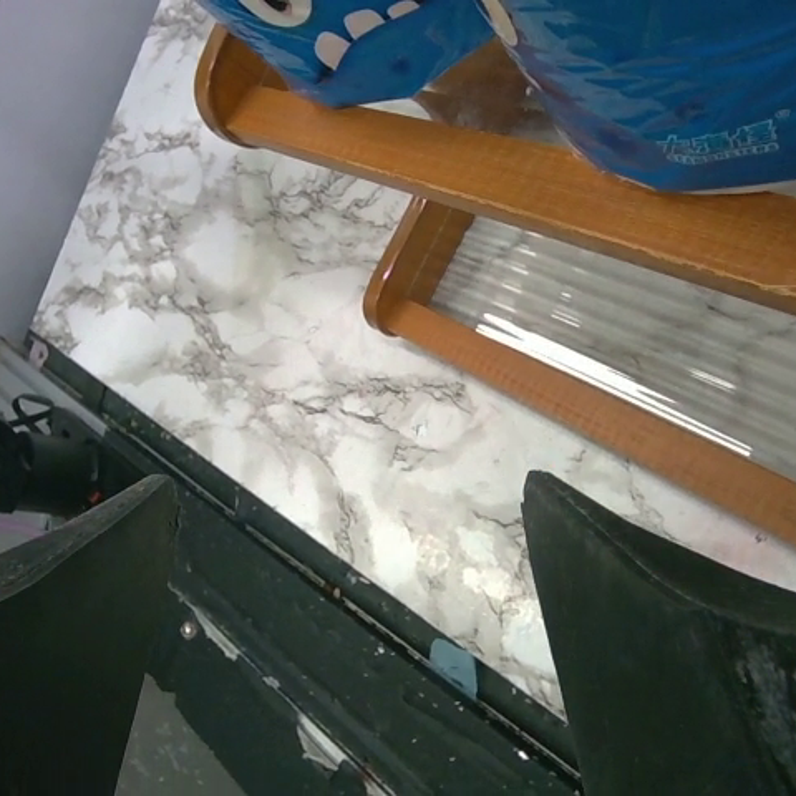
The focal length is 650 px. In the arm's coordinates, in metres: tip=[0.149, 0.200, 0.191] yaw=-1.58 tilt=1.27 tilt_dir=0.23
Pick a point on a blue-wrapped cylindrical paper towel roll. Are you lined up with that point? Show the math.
Blue-wrapped cylindrical paper towel roll: at (680, 95)
Where the gripper would land if lowered straight down: (610, 544)
Gap right in the picture ≈ 0.084 m
Gap up in the picture ≈ 0.054 m
Picture right, in the arm's axes = (cos(yaw), sin(yaw)) = (cos(-1.58), sin(-1.58)) = (-0.009, -1.000)
Picture up, in the arm's axes = (-sin(yaw), cos(yaw)) = (1.000, -0.009)
Move = gap right · picture right + gap up · picture up = 0.084 · (-0.009, -1.000) + 0.054 · (1.000, -0.009) = (0.053, -0.084) m
Goal = tip + move = (0.149, 0.200) + (0.053, -0.084) = (0.202, 0.116) m
Length of the move = √(0.053² + (-0.084)²) = 0.099 m
Lined up (within 0.02 m)? 0.099 ≥ 0.02, so no
